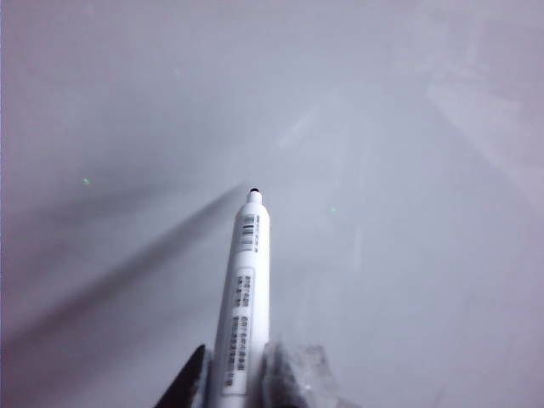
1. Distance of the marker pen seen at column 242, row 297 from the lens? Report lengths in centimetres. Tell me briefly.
10.6cm, roughly.
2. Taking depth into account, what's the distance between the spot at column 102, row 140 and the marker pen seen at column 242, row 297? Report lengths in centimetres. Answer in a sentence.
The distance is about 16.0cm.
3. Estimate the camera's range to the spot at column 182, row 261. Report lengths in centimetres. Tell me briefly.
About 25.5cm from the camera.
